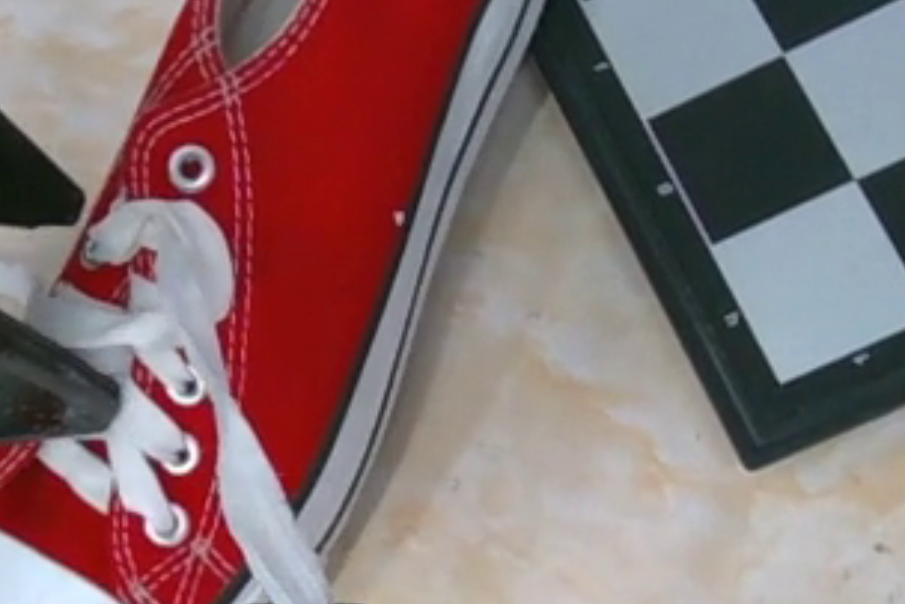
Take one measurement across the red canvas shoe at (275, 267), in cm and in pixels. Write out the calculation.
True size ≈ 7.6 cm
Opposite edges: (102, 193), (411, 326)
Apparent size = sqrt((411 - 102)^2 + (326 - 193)^2) = 336 px
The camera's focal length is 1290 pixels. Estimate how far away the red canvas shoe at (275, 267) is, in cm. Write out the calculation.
Distance from the camera = focal length * true size / apparent size = 1290 * 7.6 / 336 = 29.2 cm
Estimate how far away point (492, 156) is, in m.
0.336
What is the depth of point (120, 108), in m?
0.364
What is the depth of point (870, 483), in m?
0.299
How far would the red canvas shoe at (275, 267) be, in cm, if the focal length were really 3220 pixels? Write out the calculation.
Distance from the camera = focal length * true size / apparent size = 3220 * 7.6 / 336 = 72.8 cm
